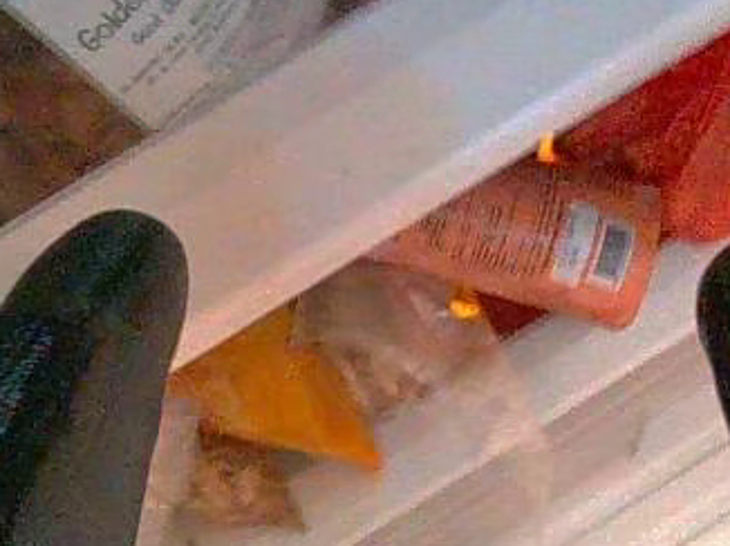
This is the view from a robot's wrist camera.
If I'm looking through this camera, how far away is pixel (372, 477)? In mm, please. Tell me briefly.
Estimated at 333 millimeters.
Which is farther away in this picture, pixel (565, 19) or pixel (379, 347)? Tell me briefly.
Pixel (379, 347) is deeper.
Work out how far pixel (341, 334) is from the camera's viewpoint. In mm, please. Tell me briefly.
That's 308 millimeters.
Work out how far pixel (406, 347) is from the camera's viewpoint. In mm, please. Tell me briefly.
That's 311 millimeters.
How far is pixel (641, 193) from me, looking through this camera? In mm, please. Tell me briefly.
Estimated at 295 millimeters.
